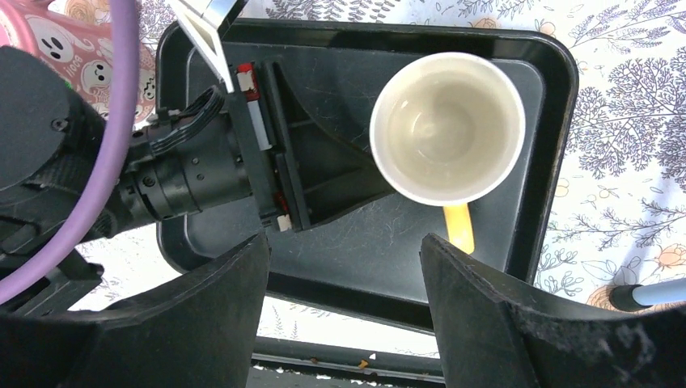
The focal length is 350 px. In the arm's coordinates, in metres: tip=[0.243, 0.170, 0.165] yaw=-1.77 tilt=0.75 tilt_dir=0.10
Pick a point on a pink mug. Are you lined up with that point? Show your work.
Pink mug: at (63, 40)
Going straight down, the gripper lands at: (395, 188)
Offset right in the picture: about -0.234 m
Offset up in the picture: about 0.117 m
Picture right, in the arm's axes = (cos(yaw), sin(yaw)) = (cos(-1.77), sin(-1.77)) = (-0.198, -0.980)
Picture up, in the arm's axes = (-sin(yaw), cos(yaw)) = (0.980, -0.198)
Move = offset right * picture right + offset up * picture up = -0.234 * (-0.198, -0.980) + 0.117 * (0.980, -0.198) = (0.161, 0.206) m
New position = tip + move = (0.243, 0.170) + (0.161, 0.206) = (0.404, 0.376) m
Length of the move = sqrt(0.161^2 + 0.206^2) = 0.261 m
Lined up (within 0.02 m)? 0.261 >= 0.02, so no
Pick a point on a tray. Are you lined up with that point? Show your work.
Tray: at (346, 270)
Going straight down, the gripper lands at: (395, 188)
Offset right in the picture: about -0.044 m
Offset up in the picture: about -0.078 m
Picture right, in the arm's axes = (cos(yaw), sin(yaw)) = (cos(-1.77), sin(-1.77)) = (-0.198, -0.980)
Picture up, in the arm's axes = (-sin(yaw), cos(yaw)) = (0.980, -0.198)
Move = offset right * picture right + offset up * picture up = -0.044 * (-0.198, -0.980) + (-0.078) * (0.980, -0.198) = (-0.068, 0.059) m
New position = tip + move = (0.243, 0.170) + (-0.068, 0.059) = (0.175, 0.229) m
Length of the move = sqrt((-0.068)^2 + 0.059^2) = 0.090 m
Lined up (within 0.02 m)? 0.090 >= 0.02, so no
